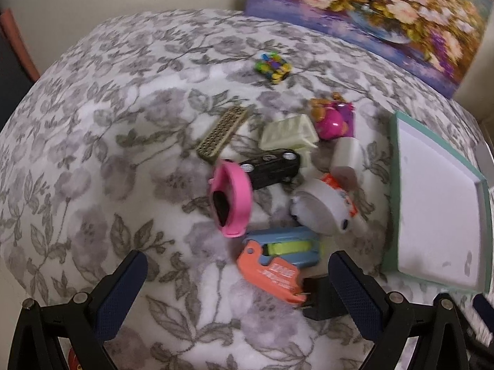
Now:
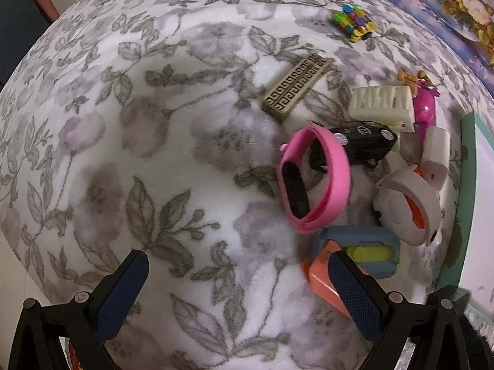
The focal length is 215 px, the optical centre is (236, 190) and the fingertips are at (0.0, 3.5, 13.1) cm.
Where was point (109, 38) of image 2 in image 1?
[86, 106]
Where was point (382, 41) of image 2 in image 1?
[303, 75]
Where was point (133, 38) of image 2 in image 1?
[104, 107]
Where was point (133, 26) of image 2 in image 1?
[104, 95]
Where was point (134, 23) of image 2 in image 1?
[104, 93]
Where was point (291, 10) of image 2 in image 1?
[222, 68]
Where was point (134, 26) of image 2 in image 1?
[105, 96]
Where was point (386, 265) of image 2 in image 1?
[308, 255]
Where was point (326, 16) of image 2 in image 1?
[252, 67]
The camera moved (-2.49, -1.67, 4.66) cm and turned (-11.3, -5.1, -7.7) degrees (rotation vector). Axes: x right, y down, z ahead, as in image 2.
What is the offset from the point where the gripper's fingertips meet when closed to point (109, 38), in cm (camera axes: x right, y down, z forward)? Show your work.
Match in image 1: (86, 106)
Lens distortion: too large to triangulate
Depth: about 13.9 cm
Right of the camera: about -12.1 cm
Down from the camera: about -14.6 cm
Offset = (right, down, depth) - fingertips = (-12.1, -14.6, 13.9) - (0.0, 3.5, 13.1) = (-12.1, -18.1, 0.8) cm
Between the fingers? no
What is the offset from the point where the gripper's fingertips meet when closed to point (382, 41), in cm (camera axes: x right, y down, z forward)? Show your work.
Match in image 1: (303, 75)
Lens distortion: too large to triangulate
Depth: about 13.8 cm
Right of the camera: about 14.8 cm
Down from the camera: about -15.1 cm
Offset = (right, down, depth) - fingertips = (14.8, -15.1, 13.8) - (0.0, 3.5, 13.1) = (14.8, -18.6, 0.7) cm
Between the fingers? no
